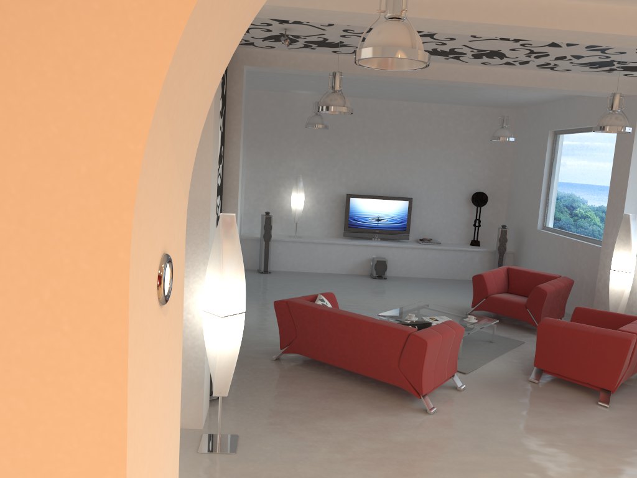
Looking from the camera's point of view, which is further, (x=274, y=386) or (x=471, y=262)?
(x=471, y=262)

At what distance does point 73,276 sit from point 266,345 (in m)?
5.84

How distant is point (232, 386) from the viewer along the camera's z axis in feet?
17.4

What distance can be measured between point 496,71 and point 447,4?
317 cm

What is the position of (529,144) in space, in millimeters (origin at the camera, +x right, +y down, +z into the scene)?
(4102, -1830, 10714)

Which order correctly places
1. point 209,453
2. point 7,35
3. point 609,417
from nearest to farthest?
point 7,35 < point 209,453 < point 609,417

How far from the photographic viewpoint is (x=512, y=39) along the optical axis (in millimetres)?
5433

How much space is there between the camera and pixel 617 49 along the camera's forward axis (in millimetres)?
5573

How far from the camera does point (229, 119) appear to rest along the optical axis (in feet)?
22.5

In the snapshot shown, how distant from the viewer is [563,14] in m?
4.17

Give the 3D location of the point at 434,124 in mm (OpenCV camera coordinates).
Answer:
(2377, -2352, 11305)

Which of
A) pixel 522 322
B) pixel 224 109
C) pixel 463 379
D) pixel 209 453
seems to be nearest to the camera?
pixel 209 453

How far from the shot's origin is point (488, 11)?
4.13 metres

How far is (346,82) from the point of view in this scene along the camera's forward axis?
9.08m

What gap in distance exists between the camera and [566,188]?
9.50 meters

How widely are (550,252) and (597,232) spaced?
1.22 meters

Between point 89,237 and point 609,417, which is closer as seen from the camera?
point 89,237

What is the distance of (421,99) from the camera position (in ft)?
35.4

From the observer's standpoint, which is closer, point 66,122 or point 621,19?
point 66,122

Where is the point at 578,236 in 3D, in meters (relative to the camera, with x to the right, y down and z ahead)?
(4.23, -0.04, 8.97)

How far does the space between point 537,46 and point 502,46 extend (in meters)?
0.34

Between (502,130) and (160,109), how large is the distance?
28.6 feet

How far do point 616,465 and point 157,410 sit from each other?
172 inches
